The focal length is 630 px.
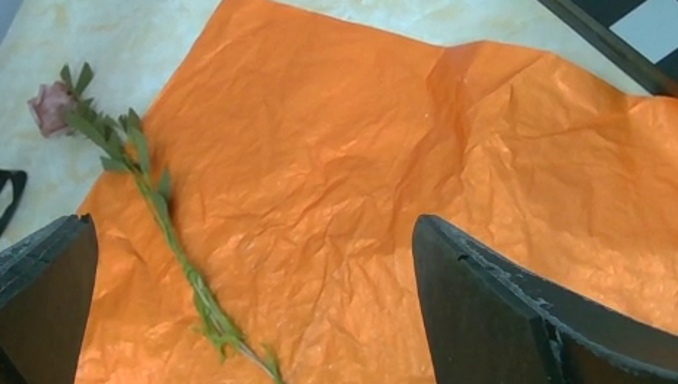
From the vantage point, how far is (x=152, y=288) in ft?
1.613

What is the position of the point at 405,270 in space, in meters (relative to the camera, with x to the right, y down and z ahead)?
(0.040, 0.048, 0.407)

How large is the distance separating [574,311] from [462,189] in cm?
30.4

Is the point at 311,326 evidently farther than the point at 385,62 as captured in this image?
No

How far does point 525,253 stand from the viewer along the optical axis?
1.221ft

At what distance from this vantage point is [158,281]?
1.617ft

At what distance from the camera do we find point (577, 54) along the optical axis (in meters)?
0.428

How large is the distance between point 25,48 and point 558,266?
2.162ft

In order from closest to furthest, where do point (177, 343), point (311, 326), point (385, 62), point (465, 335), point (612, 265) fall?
1. point (465, 335)
2. point (612, 265)
3. point (311, 326)
4. point (177, 343)
5. point (385, 62)

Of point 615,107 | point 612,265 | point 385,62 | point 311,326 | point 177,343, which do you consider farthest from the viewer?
point 385,62

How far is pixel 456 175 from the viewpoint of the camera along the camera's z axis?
0.401m

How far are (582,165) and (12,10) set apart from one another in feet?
2.592

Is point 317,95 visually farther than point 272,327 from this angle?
Yes

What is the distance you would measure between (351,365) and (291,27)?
0.296m

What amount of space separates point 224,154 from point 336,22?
0.480 feet

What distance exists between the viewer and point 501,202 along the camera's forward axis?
38.3 cm

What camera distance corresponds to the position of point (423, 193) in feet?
1.366

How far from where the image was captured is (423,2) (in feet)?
1.644

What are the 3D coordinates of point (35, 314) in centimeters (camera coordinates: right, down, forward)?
(-5.2, 2.1, 10.6)

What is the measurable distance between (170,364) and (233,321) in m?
0.058

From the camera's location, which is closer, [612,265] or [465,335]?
[465,335]

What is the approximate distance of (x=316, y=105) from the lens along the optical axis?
50.0 cm

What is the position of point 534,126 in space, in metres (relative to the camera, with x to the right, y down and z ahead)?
(0.116, -0.040, 0.394)
